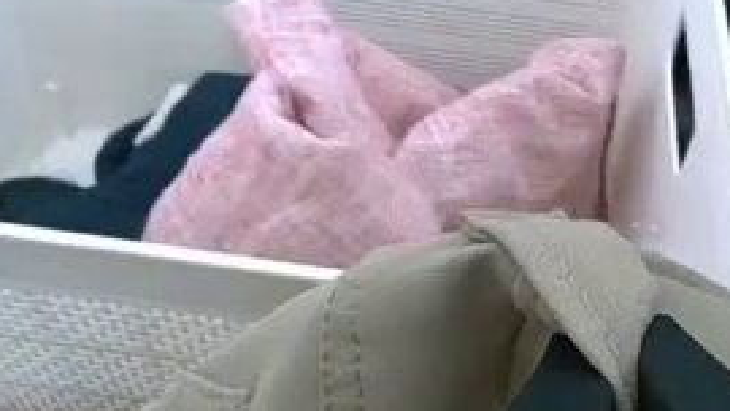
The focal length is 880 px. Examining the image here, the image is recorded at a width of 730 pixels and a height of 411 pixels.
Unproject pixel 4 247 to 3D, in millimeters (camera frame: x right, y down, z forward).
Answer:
(-82, 10, 223)

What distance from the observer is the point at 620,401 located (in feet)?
0.276

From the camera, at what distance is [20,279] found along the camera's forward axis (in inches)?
9.07

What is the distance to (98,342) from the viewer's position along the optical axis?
0.788 feet

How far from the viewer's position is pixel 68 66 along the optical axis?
1.713 feet

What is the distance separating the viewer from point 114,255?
216 mm

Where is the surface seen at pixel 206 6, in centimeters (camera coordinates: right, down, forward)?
(-7.9, -10.3, 48.1)

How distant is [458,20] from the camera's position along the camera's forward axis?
0.446 m

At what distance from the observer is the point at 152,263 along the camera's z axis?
0.218 metres

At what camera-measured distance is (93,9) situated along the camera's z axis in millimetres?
499

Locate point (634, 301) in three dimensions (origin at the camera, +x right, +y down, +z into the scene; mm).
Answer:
(30, 11, 94)

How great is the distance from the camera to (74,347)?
0.798ft
